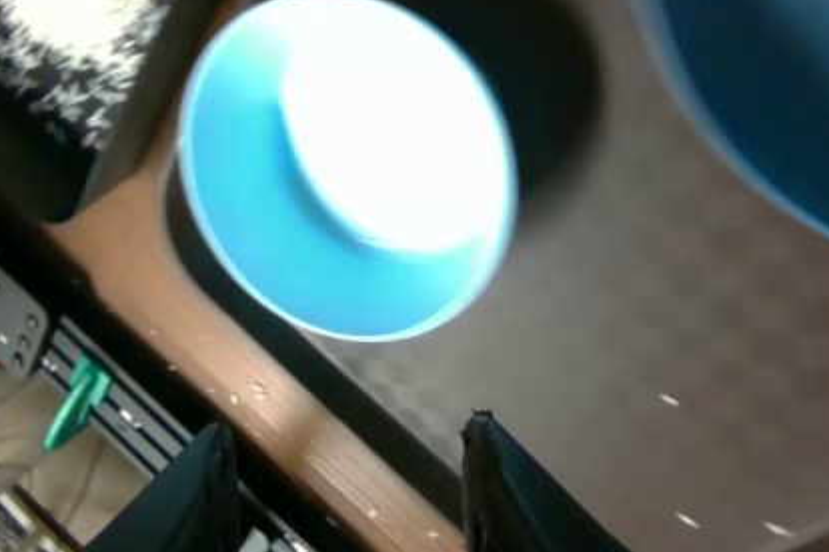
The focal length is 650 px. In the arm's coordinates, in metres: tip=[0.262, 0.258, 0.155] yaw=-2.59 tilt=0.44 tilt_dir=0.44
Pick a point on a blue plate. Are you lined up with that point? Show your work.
Blue plate: at (363, 291)
Going straight down, the gripper lands at: (507, 220)
Gap right in the image ≈ -0.056 m
Gap up in the image ≈ -0.048 m
Image right, in the arm's axes = (cos(yaw), sin(yaw)) = (cos(-2.59), sin(-2.59)) = (-0.852, -0.524)
Image up, in the arm's axes = (-sin(yaw), cos(yaw)) = (0.524, -0.852)
Move = gap right * image right + gap up * image up = -0.056 * (-0.852, -0.524) + (-0.048) * (0.524, -0.852) = (0.023, 0.070) m
Target = tip + move = (0.262, 0.258) + (0.023, 0.070) = (0.285, 0.328) m
Distance to move = sqrt(0.023^2 + 0.070^2) = 0.074 m
Lined up (within 0.02 m)? 0.074 >= 0.02, so no
